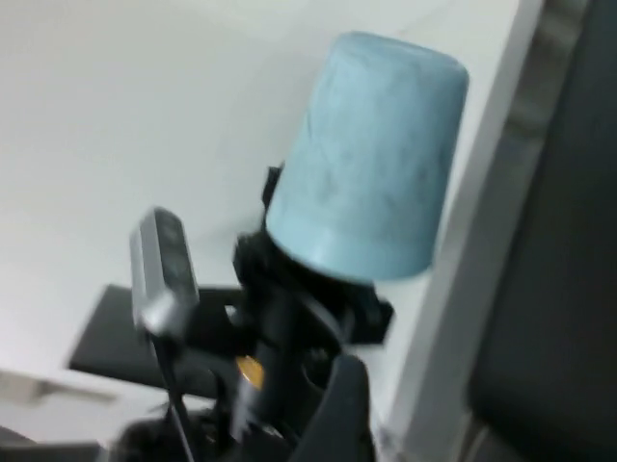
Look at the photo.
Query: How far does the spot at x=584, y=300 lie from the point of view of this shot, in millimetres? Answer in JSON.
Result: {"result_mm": 525}
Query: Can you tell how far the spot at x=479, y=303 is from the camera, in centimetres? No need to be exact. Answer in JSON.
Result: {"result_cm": 82}
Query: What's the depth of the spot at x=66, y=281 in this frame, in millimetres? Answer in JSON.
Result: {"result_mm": 1019}
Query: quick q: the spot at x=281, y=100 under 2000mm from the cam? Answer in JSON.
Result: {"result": true}
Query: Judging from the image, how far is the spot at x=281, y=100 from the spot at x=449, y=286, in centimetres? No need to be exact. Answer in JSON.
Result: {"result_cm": 44}
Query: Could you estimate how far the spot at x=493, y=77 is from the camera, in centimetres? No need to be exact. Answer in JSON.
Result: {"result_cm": 72}
